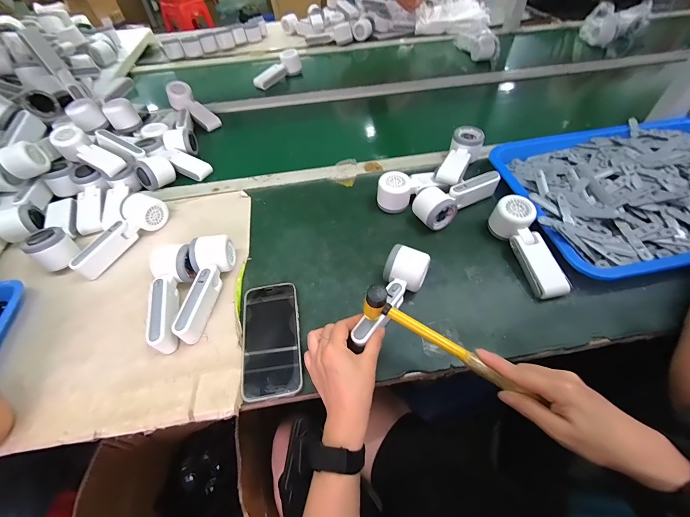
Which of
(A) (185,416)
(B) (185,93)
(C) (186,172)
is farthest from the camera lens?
(B) (185,93)

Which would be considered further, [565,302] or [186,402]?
[565,302]

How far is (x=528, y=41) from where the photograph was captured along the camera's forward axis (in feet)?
4.058

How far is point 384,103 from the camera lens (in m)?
1.519

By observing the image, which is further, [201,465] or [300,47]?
[300,47]

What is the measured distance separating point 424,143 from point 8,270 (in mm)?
1560

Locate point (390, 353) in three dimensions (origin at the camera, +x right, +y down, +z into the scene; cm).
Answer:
(6.1, 12.9, 42.4)

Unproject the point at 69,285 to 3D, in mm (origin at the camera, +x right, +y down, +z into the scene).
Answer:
(-452, 44, 511)

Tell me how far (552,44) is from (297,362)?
5.055 feet

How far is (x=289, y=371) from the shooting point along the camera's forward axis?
1.303 ft

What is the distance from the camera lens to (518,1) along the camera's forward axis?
1.065 metres

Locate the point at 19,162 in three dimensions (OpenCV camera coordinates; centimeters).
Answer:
(-59.2, -17.5, 56.7)

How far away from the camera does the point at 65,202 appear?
23.50 inches

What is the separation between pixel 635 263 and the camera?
1.469 ft

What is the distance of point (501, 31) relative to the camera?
1152 millimetres

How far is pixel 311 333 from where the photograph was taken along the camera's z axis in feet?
1.316

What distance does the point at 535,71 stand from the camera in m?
0.928

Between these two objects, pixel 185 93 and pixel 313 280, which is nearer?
pixel 313 280

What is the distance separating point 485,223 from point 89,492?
0.876 metres

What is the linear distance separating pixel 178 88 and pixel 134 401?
761mm

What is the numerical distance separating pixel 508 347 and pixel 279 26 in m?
1.401

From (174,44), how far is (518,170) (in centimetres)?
118.7

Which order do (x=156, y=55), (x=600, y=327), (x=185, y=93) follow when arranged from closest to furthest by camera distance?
(x=600, y=327)
(x=185, y=93)
(x=156, y=55)
